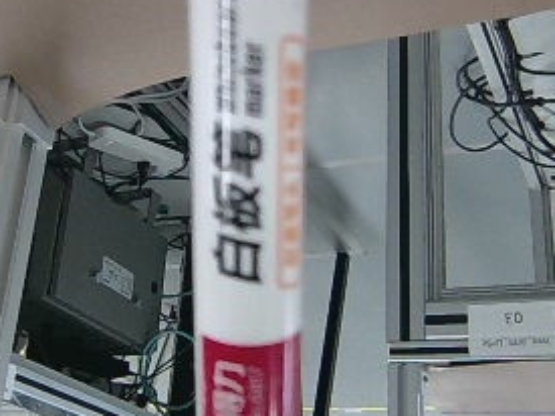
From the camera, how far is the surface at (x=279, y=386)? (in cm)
12.5 centimeters
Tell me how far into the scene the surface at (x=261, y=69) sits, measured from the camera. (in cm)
10.9 centimeters
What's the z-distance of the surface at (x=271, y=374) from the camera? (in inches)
4.9 inches
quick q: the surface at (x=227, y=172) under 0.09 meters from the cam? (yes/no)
no
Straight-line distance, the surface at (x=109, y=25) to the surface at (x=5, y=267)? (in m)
0.124 meters
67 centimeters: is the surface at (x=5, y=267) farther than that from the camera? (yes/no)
no
